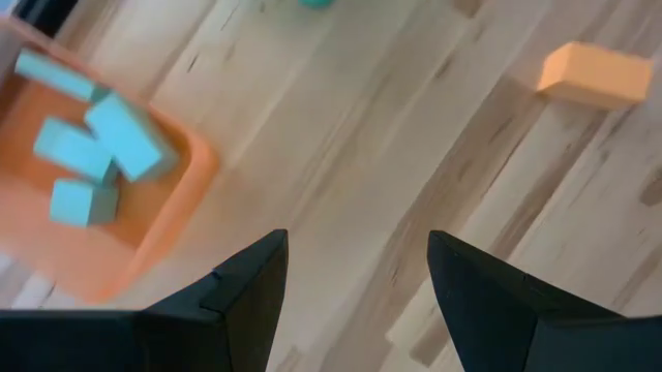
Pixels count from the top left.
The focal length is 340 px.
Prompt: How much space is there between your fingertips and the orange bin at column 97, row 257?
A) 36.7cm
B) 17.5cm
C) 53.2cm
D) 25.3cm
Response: D)

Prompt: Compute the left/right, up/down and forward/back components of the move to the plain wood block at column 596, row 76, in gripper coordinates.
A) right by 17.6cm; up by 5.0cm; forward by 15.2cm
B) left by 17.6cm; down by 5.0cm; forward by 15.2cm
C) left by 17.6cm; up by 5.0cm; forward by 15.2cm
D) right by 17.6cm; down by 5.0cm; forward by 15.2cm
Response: A)

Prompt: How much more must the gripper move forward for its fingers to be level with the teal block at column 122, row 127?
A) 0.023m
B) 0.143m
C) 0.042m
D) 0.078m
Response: B)

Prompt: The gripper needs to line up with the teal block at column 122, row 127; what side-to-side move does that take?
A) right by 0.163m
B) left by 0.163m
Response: B)

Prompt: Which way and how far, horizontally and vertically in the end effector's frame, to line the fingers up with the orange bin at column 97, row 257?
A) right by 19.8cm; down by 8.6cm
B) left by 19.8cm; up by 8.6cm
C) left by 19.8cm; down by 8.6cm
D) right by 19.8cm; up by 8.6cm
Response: C)

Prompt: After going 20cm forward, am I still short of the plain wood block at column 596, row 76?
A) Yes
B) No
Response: B)

